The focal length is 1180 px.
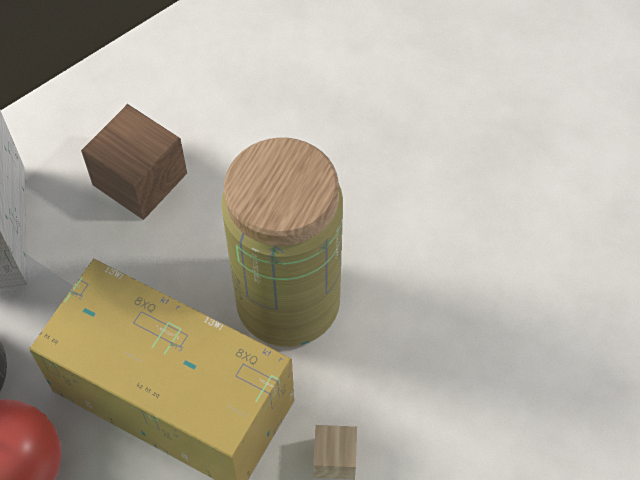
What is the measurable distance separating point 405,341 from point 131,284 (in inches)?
7.08

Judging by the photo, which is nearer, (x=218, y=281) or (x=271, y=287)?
(x=271, y=287)

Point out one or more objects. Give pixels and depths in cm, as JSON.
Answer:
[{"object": "block", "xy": [135, 161], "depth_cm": 76.0}, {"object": "box", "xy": [165, 373], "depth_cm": 66.4}]

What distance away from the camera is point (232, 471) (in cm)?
66.6

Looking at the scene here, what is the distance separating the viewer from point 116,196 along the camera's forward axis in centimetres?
79.0

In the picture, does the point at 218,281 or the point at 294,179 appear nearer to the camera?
the point at 294,179

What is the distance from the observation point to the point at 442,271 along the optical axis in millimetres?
774

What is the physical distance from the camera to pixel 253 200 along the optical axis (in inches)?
24.67

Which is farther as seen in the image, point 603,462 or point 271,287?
point 603,462

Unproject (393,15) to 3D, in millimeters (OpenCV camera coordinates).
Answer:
(55, -167, 875)

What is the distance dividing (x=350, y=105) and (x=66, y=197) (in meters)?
0.208

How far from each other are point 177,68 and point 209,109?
44 millimetres

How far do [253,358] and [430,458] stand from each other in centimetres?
13.2

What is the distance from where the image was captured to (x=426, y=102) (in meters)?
0.838

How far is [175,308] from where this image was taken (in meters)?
0.683

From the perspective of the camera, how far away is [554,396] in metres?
0.733

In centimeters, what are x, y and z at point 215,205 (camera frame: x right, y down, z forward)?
(-7.1, -2.3, 79.8)

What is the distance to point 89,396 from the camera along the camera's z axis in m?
0.693
